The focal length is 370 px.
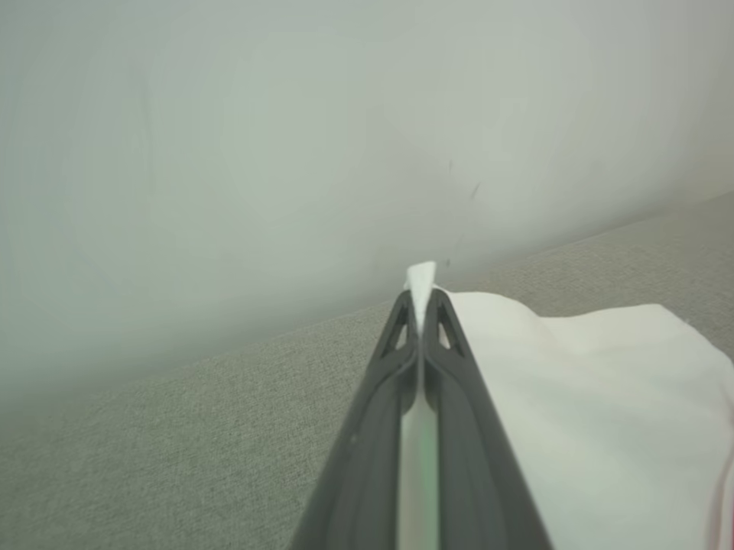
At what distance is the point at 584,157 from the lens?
0.420 metres

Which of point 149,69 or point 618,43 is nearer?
point 149,69

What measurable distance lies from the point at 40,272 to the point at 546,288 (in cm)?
40.8

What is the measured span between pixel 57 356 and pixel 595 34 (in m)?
0.593

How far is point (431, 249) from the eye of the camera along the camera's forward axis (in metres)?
0.424

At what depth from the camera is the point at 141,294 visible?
348 millimetres

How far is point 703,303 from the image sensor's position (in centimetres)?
26.4

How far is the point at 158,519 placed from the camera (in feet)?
0.555

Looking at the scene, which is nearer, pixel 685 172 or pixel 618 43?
pixel 618 43

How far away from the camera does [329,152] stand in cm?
33.0

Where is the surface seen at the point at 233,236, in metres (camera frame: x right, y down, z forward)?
(-0.117, -0.034, 0.345)

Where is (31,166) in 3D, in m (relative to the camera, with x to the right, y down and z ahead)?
(-0.229, -0.075, 0.275)

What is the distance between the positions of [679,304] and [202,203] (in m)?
0.398

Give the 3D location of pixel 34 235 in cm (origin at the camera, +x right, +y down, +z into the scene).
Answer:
(-24.7, -2.9, 29.8)

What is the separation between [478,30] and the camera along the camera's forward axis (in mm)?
310

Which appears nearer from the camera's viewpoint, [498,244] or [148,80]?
[148,80]

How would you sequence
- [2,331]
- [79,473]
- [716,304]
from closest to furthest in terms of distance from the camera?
[79,473]
[716,304]
[2,331]

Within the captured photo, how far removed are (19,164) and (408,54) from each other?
29.1cm

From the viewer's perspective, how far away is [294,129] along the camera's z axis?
1.024ft

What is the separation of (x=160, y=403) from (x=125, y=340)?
0.173 metres

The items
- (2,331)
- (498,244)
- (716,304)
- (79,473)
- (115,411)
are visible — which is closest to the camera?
(79,473)

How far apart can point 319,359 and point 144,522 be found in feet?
0.389

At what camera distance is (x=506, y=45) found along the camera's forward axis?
0.324 m
